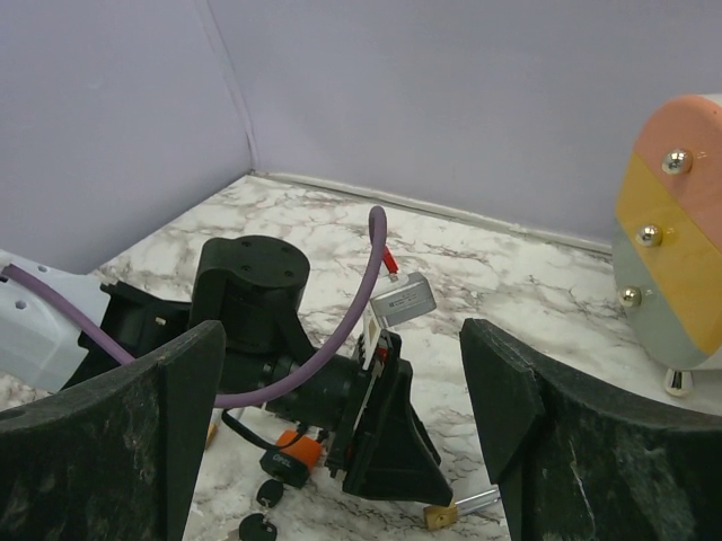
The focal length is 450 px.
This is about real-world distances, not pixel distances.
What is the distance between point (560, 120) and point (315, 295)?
398mm

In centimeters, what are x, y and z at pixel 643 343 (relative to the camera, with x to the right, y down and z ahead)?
(28.8, 7.3, 45.1)

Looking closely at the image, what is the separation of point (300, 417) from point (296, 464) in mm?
120

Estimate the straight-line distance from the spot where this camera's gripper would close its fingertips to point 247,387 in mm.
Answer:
162

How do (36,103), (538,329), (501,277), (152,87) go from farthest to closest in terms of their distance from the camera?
(152,87) → (36,103) → (501,277) → (538,329)

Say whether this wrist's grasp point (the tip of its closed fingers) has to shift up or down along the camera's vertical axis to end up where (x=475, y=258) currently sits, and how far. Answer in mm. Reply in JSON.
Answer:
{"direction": "up", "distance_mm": 38}

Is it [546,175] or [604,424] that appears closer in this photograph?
[604,424]

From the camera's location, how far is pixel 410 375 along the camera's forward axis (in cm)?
30.0

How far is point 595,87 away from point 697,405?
0.37 metres

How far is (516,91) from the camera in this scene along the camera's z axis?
0.58 metres

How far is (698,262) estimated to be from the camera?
1.153 ft

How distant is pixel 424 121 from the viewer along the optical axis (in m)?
0.69

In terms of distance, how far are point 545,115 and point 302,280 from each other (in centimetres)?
45.7

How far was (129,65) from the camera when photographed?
736 millimetres

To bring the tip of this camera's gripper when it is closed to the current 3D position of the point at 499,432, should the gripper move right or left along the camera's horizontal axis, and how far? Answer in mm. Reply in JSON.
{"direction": "right", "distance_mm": 41}

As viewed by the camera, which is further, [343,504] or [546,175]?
[546,175]

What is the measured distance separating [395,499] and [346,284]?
344mm

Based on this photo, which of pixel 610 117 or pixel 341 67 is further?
pixel 341 67

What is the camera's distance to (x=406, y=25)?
2.009 feet

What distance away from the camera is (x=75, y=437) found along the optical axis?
6.9cm

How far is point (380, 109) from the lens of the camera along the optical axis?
72.2 centimetres

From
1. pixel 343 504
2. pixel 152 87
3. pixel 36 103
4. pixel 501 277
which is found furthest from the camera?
pixel 152 87

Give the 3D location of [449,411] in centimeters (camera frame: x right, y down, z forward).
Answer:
(8.8, 14.1, 45.0)

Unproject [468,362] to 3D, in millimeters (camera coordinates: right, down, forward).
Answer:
(33, 28, 140)

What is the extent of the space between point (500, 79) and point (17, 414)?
62.8 cm

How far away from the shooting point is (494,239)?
26.20 inches

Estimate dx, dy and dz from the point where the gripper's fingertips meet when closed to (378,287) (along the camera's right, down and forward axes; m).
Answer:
(0.017, -0.008, 0.157)
